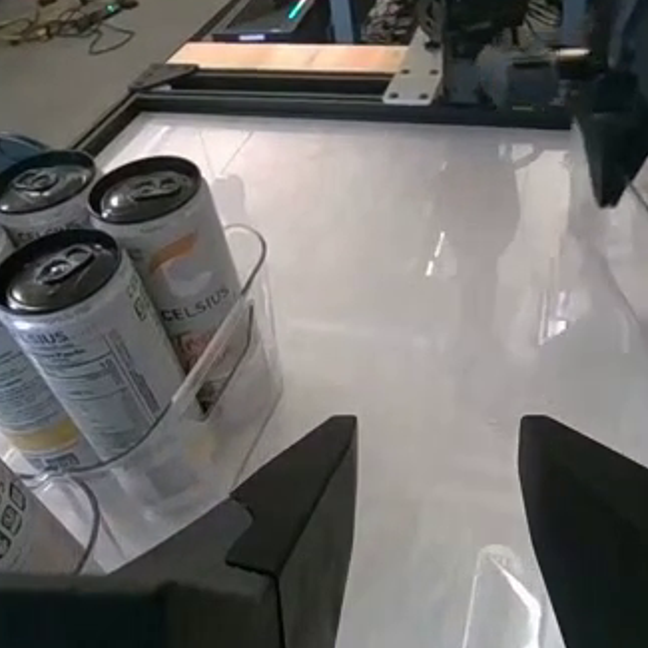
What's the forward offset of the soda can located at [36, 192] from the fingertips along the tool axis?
23 centimeters
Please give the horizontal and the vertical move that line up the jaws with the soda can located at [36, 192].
Left 19 centimeters, then up 1 centimeter
